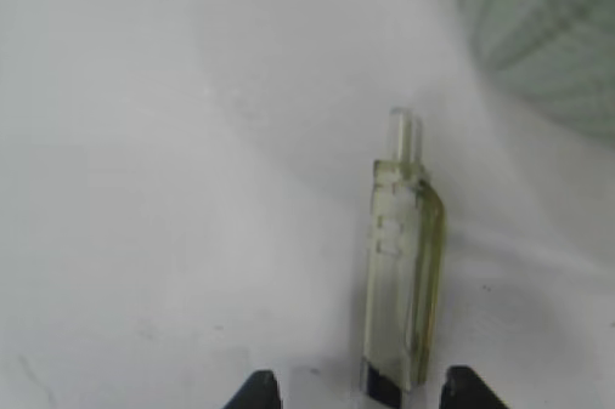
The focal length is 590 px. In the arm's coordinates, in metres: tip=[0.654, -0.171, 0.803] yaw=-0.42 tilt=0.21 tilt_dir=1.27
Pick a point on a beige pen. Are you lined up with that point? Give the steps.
Beige pen: at (396, 357)
Where the gripper would land: (356, 372)
Error right in the picture ≈ 0.008 m
Error up in the picture ≈ 0.004 m
Picture right, in the arm's axes = (cos(yaw), sin(yaw)) = (cos(-0.42), sin(-0.42)) = (0.913, -0.408)
Picture up, in the arm's axes = (-sin(yaw), cos(yaw)) = (0.408, 0.913)
Move = error right × picture right + error up × picture up = 0.008 × (0.913, -0.408) + 0.004 × (0.408, 0.913) = (0.009, 0.000) m
Target = tip + move = (0.654, -0.171) + (0.009, 0.000) = (0.663, -0.171) m
Distance to move = √(0.009² + 0.000²) = 0.009 m
Lined up (within 0.02 m)? 0.009 < 0.02, so yes
